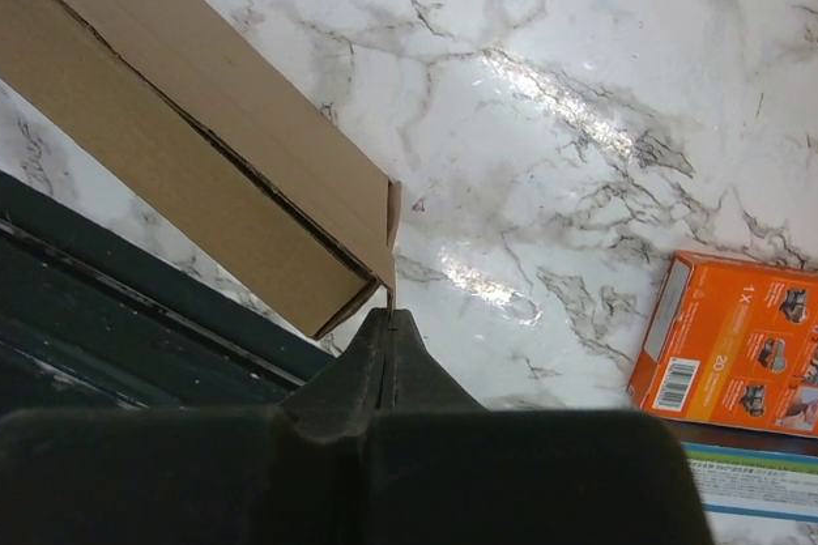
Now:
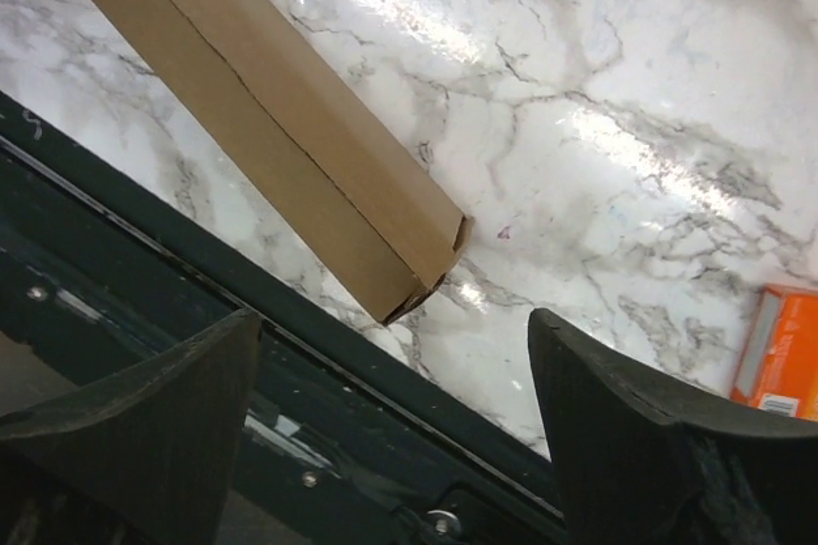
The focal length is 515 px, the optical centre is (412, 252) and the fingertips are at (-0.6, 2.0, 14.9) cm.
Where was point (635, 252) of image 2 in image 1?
[554, 223]
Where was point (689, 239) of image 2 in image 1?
[606, 208]
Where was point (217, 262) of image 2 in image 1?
[88, 243]
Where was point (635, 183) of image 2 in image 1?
[555, 150]
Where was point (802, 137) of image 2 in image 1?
[717, 104]
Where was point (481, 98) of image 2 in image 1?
[391, 54]
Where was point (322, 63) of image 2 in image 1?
[203, 5]
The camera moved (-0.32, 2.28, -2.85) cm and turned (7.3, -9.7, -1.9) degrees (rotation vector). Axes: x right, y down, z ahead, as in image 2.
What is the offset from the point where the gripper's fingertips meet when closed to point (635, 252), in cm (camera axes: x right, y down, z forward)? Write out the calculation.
Same point in image 1: (554, 223)
Lens distortion: small
Without the rotation = (554, 223) rotated by (-7.3, 9.7, 1.9) degrees = (654, 296)
Shift in y = 296 - 252 = 44 px
Pixels from centre = 296 - 252 = 44 px
Depth = (focal length * move down - pixels from centre * move ahead) / shift = (515 * 2.28 - 44 * (-2.85)) / 44 = (1174.2 - (-125.4)) / 44 = 1299.6 / 44 = 29.5 cm
Right of the camera = (x - centre x) * depth / focal length = (635 - 412) * 29.5 / 515 = 12.8 cm
Down from the camera = (y - centre y) * depth / focal length = (252 - 252) * 29.5 / 515 = 0.0 cm
From the fingertips = (right, down, depth) - fingertips = (12.8, 0.0, 29.5) - (-0.6, 2.0, 14.9) = (13.4, -2.0, 14.6) cm
If I closed now, would that point be between the fingertips? no
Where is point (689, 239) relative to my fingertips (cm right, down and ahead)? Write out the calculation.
Same point in image 1: (606, 208)
Lens distortion: small
Without the rotation = (606, 208) rotated by (-7.3, 9.7, 1.9) degrees = (713, 281)
Shift in y = 281 - 239 = 42 px
Pixels from centre = 281 - 252 = 29 px
Depth = (focal length * move down - pixels from centre * move ahead) / shift = (515 * 2.28 - 29 * (-2.85)) / 42 = (1174.2 - (-82.65)) / 42 = 1256.85 / 42 = 29.9 cm
Right of the camera: about 16.3 cm
Down from the camera: about -0.7 cm
From the fingertips = (right, down, depth) - fingertips = (16.3, -0.7, 29.9) - (-0.6, 2.0, 14.9) = (16.9, -2.7, 15.0) cm
If I closed now, would that point be between the fingertips? no
